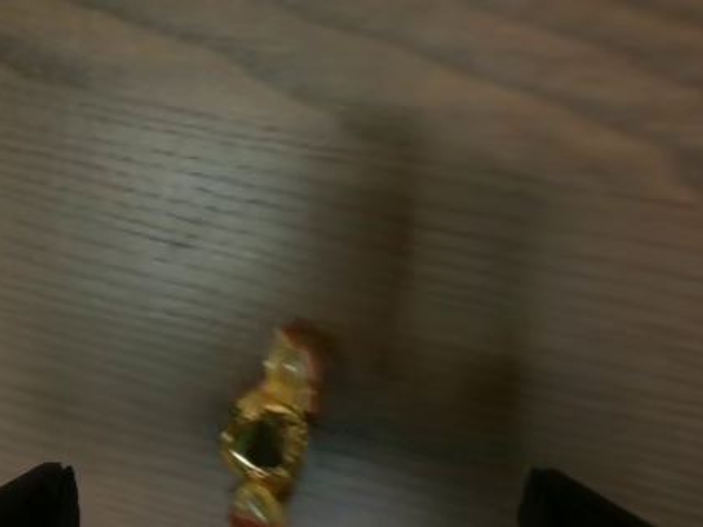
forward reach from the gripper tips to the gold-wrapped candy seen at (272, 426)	27 mm.
